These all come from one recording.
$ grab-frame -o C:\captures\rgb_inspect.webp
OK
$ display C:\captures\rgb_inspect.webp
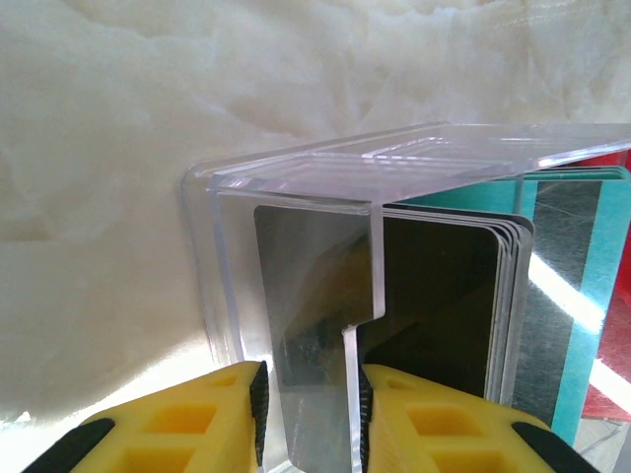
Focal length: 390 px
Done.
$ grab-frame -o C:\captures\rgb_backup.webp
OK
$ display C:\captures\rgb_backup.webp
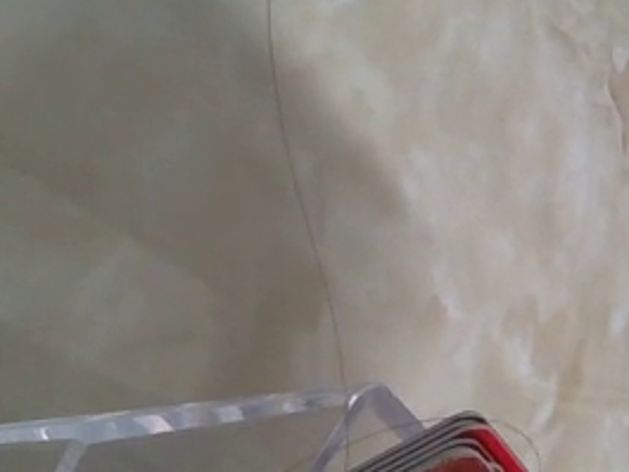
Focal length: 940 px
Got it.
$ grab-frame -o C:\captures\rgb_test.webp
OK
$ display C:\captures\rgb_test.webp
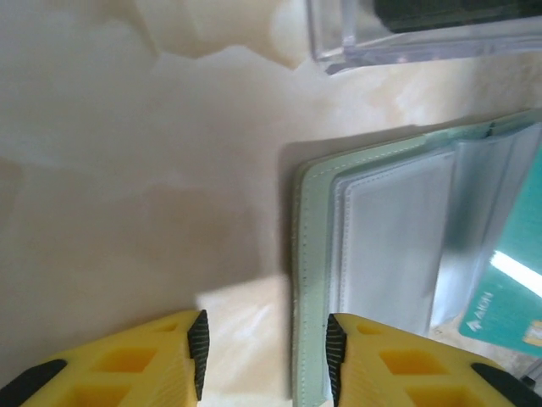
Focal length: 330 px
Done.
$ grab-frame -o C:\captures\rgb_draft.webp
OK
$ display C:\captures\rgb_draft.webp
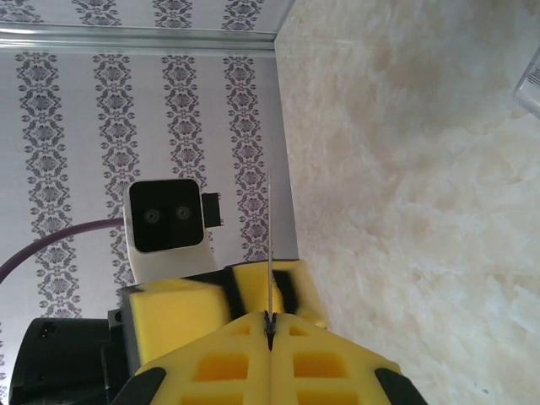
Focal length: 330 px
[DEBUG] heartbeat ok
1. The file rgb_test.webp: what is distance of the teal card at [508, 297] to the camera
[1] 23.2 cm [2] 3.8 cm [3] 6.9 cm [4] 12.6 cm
4
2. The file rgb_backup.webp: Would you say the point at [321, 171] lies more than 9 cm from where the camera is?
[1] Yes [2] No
1
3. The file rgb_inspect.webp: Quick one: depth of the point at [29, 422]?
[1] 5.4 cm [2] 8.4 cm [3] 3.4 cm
2
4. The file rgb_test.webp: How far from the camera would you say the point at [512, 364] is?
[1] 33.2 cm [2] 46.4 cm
1
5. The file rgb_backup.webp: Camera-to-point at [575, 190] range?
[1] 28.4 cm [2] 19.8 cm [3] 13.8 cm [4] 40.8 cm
1
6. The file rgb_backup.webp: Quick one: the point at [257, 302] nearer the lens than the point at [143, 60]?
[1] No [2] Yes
1
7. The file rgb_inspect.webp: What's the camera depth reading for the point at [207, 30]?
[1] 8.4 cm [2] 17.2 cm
1
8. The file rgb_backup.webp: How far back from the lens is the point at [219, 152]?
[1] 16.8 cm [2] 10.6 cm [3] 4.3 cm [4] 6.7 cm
1
